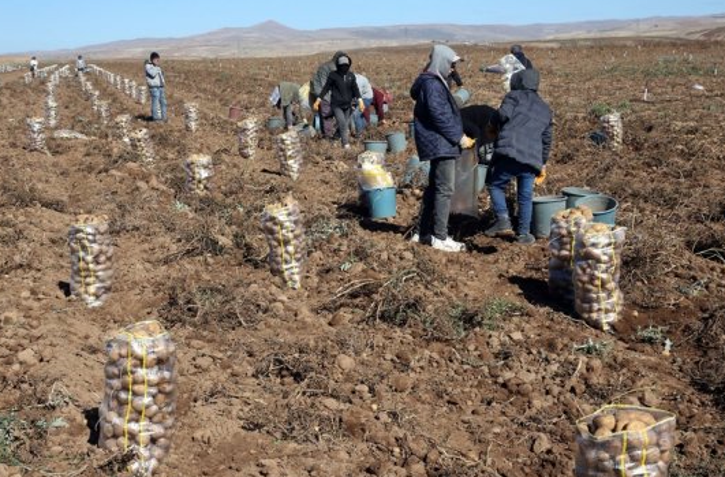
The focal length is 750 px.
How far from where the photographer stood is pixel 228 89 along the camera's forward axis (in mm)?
27395

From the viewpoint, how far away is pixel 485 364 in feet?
15.5

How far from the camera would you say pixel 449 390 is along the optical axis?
4.44 metres

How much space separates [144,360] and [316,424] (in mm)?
1001

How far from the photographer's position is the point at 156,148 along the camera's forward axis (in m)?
13.0

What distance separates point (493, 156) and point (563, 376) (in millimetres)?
2645

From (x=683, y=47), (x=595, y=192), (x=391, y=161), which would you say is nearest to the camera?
(x=595, y=192)

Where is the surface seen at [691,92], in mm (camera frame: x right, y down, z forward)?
(8294, -3672, 19202)

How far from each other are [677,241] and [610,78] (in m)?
20.6

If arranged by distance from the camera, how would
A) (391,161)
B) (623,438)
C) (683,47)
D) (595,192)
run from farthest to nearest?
(683,47) → (391,161) → (595,192) → (623,438)

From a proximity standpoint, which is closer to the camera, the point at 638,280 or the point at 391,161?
the point at 638,280

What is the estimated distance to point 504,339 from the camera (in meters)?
5.03

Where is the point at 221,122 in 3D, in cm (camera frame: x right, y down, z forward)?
(-311, -256, 1672)

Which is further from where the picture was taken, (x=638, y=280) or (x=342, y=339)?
(x=638, y=280)

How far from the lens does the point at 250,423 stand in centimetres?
399

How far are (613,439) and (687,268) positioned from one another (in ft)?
13.0

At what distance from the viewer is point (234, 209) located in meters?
8.31

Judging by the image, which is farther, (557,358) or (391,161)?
(391,161)

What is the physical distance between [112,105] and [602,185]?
16984 mm

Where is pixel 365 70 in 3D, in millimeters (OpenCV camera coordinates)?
(126, -7953, 36047)

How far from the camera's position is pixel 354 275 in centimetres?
624

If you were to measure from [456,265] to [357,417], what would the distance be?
8.95 feet

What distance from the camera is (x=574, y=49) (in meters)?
52.6
